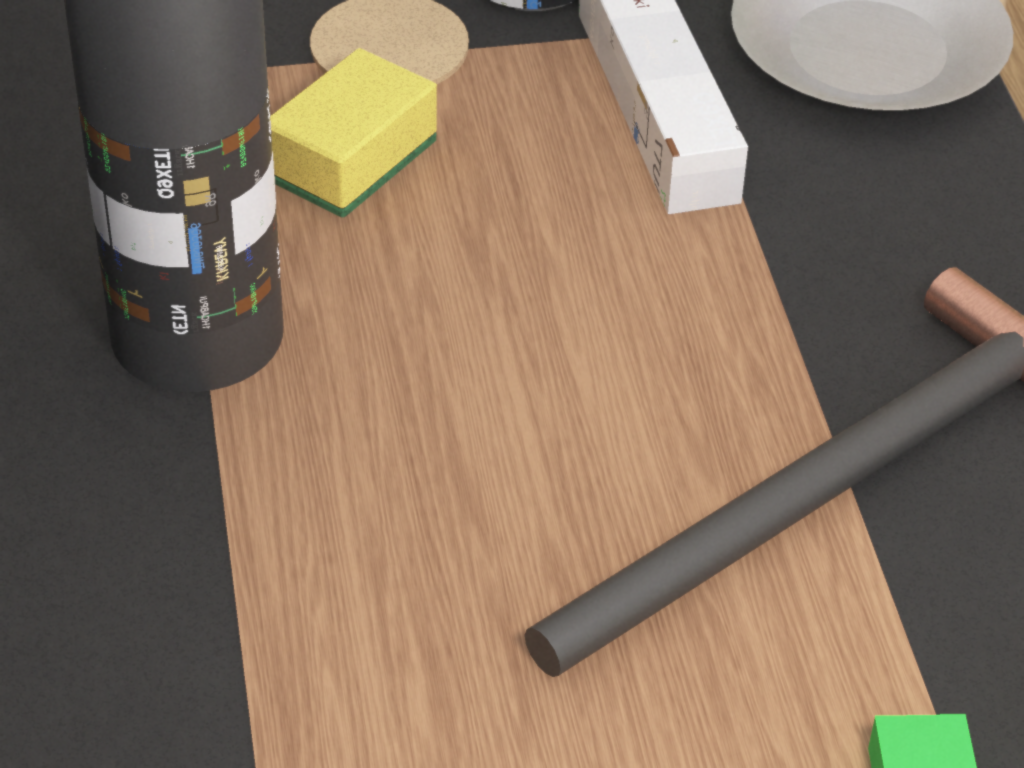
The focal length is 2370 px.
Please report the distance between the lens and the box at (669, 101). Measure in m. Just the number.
1.29
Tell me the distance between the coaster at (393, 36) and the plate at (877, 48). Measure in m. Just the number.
0.28
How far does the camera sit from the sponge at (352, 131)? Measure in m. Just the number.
1.26
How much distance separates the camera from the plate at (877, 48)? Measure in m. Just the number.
1.39
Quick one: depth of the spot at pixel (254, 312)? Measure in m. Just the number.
1.16
